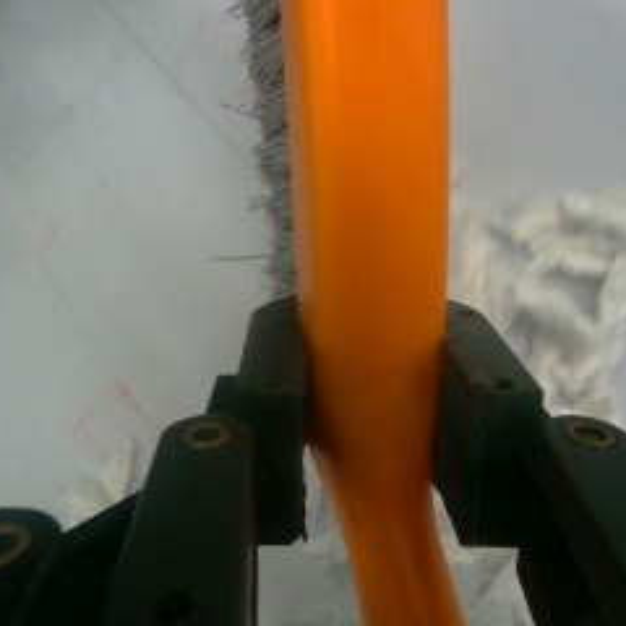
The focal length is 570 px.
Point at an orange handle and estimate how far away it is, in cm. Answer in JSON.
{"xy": [363, 45], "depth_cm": 7.7}
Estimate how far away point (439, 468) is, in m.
0.091
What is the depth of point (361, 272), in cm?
8.4
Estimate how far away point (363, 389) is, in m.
0.088
